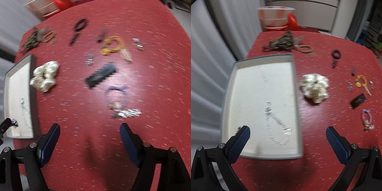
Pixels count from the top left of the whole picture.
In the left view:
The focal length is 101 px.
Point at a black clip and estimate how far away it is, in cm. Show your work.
Position in the image: (102, 74)
Edge pixels: (86, 84), (115, 65)
Size in the image = √((115 - 86)² + (84 - 65)²) = 35 px
True size ≈ 8.0 cm
Distance from the camera = focal length · true size / size in the image = 101 · 8.0 / 35 = 23.1 cm
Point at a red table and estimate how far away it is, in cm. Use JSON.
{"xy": [157, 69], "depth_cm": 18.9}
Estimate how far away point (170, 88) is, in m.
0.174
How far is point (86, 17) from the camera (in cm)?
27.7
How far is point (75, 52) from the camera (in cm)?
26.3
